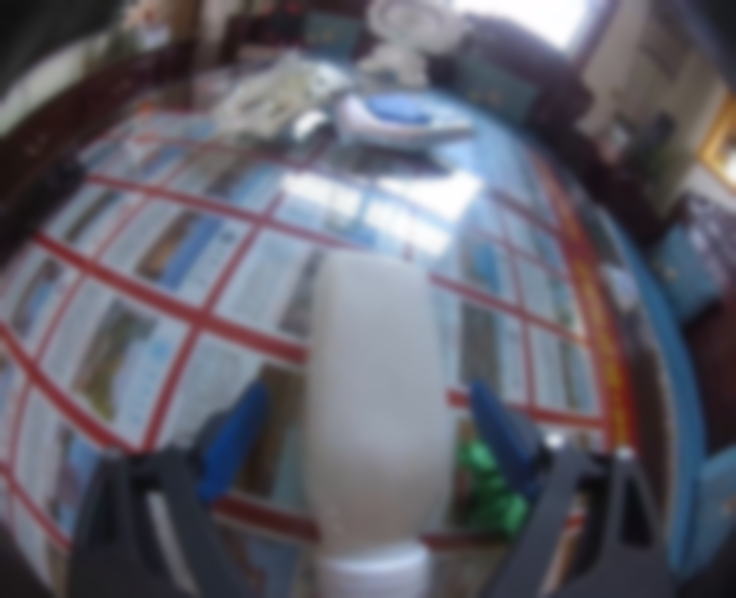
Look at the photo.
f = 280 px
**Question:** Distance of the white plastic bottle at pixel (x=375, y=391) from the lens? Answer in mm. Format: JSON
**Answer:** {"value_mm": 97}

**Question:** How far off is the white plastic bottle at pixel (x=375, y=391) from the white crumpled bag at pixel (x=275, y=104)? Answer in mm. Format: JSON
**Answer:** {"value_mm": 264}

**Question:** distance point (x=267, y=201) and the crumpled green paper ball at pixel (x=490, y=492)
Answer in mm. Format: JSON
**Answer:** {"value_mm": 227}

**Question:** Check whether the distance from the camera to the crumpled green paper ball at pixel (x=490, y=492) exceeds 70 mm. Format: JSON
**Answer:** {"value": true}

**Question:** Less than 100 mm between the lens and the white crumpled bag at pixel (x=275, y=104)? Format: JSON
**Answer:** {"value": false}

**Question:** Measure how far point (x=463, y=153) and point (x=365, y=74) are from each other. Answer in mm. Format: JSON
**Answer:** {"value_mm": 470}

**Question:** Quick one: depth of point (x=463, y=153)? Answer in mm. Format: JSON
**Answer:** {"value_mm": 366}

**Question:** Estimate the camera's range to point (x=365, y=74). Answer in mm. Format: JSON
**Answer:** {"value_mm": 570}

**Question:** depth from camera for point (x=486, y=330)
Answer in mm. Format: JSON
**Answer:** {"value_mm": 183}

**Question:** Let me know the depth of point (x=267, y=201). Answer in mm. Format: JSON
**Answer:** {"value_mm": 189}

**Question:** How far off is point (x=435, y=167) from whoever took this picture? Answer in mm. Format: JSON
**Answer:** {"value_mm": 300}

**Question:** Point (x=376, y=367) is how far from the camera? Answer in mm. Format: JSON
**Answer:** {"value_mm": 103}

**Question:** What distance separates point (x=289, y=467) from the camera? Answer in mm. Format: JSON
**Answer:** {"value_mm": 107}

